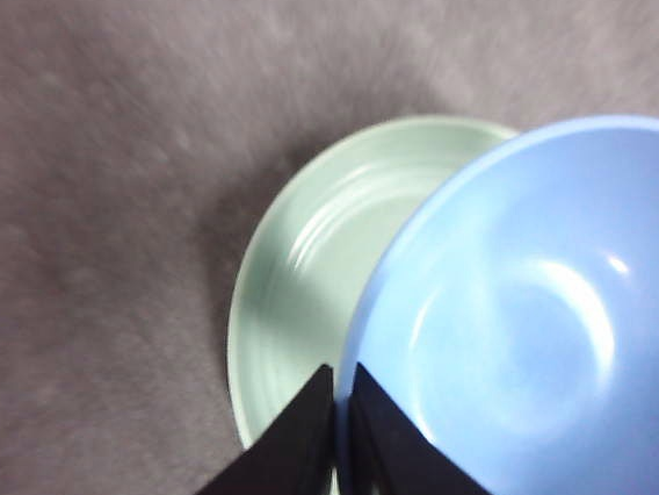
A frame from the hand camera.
Operator: For the log: distance between the surface at x=376, y=76 and the surface at x=364, y=84?
Robot: ~0.3 inches
Operator: Depth reading at the surface at x=364, y=84?
Robot: ~10.4 inches
Operator: I want to know how far the surface at x=647, y=248 is from the camera.
Robot: ~6.1 inches
Operator: In this picture, how far from the camera is the surface at x=113, y=232?
Robot: ~8.7 inches
Operator: Between the surface at x=647, y=248 and the surface at x=88, y=468, how far is it?
Robot: ~8.2 inches
